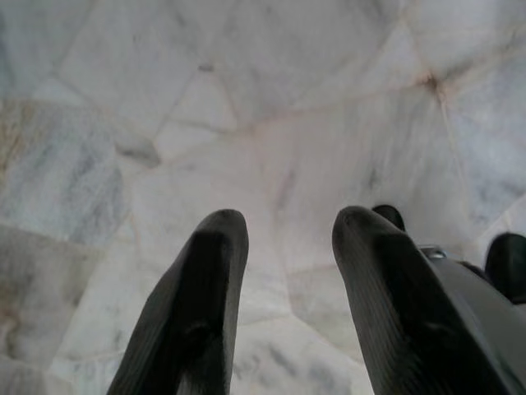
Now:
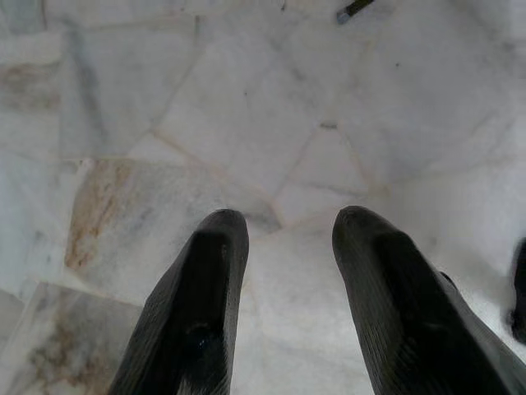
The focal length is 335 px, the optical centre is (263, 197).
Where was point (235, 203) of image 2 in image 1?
[121, 141]
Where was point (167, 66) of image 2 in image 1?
[71, 11]
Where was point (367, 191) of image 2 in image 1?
[236, 129]
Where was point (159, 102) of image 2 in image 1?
[62, 46]
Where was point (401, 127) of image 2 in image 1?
[269, 70]
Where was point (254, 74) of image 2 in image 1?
[144, 19]
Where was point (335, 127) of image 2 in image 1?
[211, 69]
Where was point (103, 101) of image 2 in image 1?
[12, 44]
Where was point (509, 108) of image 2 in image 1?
[365, 52]
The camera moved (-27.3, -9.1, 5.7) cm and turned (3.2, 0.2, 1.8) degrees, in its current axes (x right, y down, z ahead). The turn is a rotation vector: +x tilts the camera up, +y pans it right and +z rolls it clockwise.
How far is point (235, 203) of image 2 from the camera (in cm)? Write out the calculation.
Match in image 1: (121, 141)
Lens distortion: small
Corrected for the turn = (121, 141) rotated by (-3.2, -0.2, -1.8) degrees = (119, 164)
Shift in x = 119 - 235 = -116 px
Pixels from centre = 119 - 263 = -144 px
Depth = (focal length × move right - pixels from centre × move ahead) / shift = (335 × (-27.3) - (-144) × 5.7) / (-116) = (-9145.5 - (-820.8)) / (-116) = -8324.7 / (-116) = 71.8 cm
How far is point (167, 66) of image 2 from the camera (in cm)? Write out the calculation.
Match in image 1: (71, 11)
Lens distortion: small
Corrected for the turn = (71, 11) rotated by (-3.2, -0.2, -1.8) degrees = (70, 40)
Shift in x = 70 - 167 = -97 px
Pixels from centre = 70 - 263 = -193 px
Depth = (focal length × move right - pixels from centre × move ahead) / shift = (335 × (-27.3) - (-193) × 5.7) / (-97) = (-9145.5 - (-1100.1)) / (-97) = -8045.4 / (-97) = 82.9 cm
